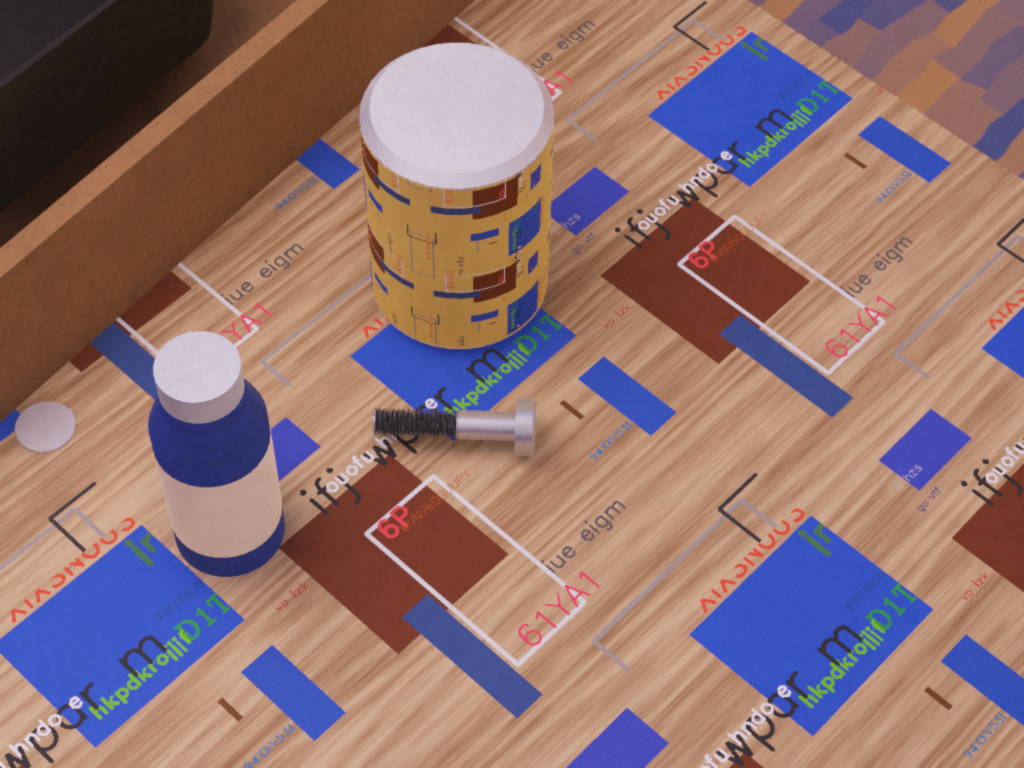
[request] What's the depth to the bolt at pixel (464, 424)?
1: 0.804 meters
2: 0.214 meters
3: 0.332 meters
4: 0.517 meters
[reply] 1
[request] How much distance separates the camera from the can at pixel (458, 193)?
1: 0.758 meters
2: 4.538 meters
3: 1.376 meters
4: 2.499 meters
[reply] 1
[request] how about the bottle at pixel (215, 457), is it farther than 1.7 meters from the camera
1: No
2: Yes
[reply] 1
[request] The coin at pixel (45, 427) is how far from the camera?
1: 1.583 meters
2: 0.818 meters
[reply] 2
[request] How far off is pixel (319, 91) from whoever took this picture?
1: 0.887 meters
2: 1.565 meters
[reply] 1
